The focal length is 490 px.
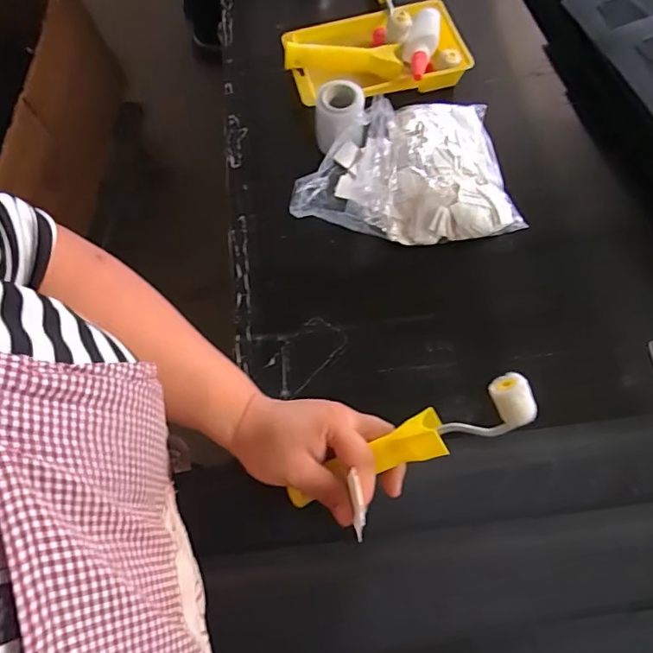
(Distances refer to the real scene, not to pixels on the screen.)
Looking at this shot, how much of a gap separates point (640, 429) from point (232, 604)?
1.227 ft

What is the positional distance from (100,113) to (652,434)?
1.478m

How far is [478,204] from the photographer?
50.5cm

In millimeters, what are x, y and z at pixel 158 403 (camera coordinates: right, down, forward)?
(-99, 46, 291)

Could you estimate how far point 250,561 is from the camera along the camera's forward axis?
1.340 ft

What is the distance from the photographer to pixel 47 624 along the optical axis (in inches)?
7.09

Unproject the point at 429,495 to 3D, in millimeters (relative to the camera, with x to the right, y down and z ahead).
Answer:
(87, 142, 418)

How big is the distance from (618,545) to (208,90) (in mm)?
1944

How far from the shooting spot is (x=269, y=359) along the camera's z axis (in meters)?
0.481

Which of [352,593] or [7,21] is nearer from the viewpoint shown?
[352,593]

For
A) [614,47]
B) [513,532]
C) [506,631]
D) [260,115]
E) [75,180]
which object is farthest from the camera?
[260,115]

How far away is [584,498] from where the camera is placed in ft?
1.361

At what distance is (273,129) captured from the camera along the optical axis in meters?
1.893

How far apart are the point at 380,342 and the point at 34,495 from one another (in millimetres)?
339

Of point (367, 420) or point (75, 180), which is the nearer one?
point (367, 420)

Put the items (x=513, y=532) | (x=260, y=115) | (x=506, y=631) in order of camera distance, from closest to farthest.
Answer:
(x=506, y=631) → (x=513, y=532) → (x=260, y=115)

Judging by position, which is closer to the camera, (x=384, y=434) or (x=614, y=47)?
(x=384, y=434)

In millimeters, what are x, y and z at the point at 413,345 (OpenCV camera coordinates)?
(84, 18, 481)

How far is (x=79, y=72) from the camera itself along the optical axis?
4.122 feet

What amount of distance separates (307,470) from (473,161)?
1.185ft

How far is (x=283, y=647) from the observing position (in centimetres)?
38.0

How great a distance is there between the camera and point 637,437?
430 millimetres

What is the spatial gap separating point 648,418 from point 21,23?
159.9cm
